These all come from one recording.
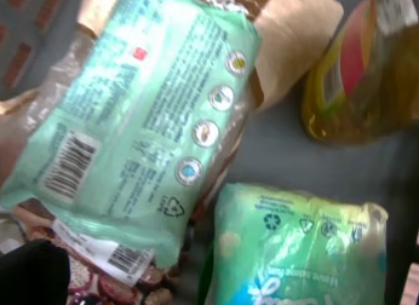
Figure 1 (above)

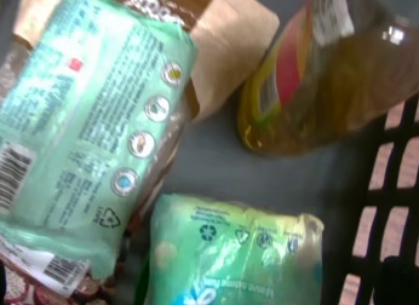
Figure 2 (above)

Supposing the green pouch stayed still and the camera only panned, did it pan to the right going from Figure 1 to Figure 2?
Yes.
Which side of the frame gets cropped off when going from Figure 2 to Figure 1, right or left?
Right.
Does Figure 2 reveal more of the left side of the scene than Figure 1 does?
No.
